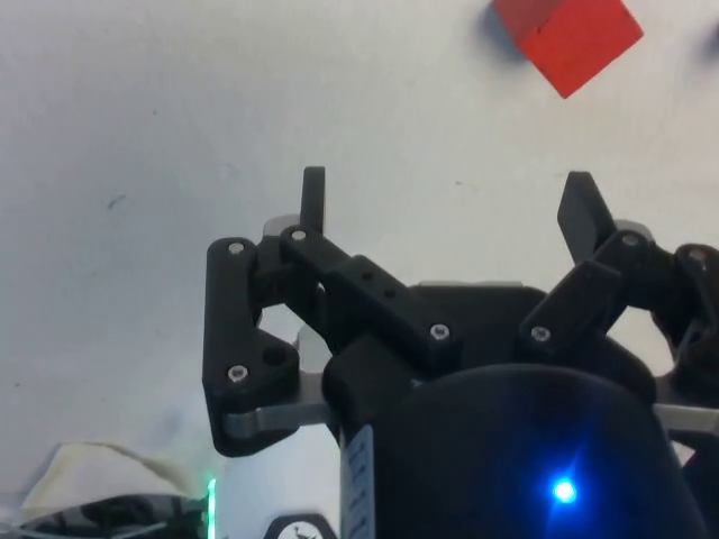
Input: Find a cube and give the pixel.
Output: [567, 34]
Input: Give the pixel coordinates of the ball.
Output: This image doesn't seem to have a ball in it.
